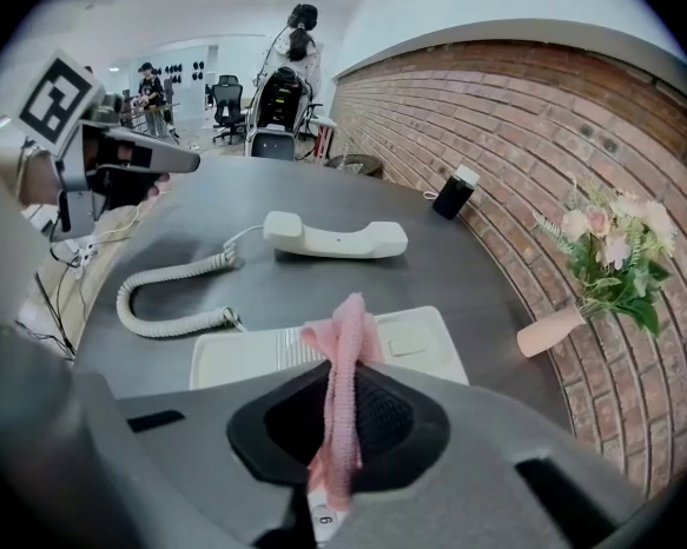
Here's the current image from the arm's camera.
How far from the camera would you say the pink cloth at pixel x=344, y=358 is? ~4.0 in
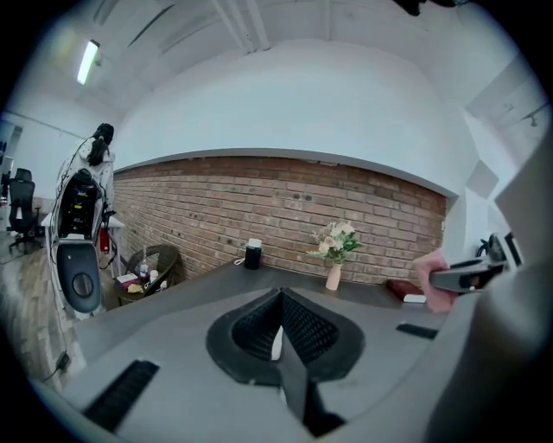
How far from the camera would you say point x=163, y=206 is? ~39.1 in
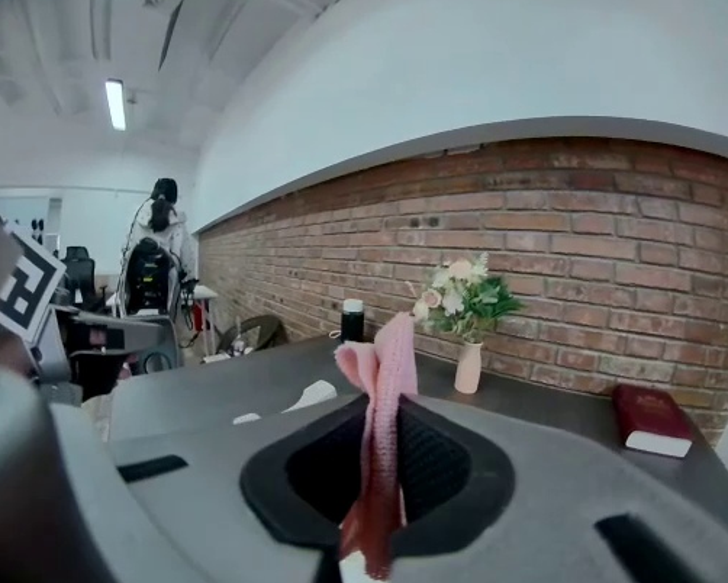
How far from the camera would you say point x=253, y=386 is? ~18.4 in
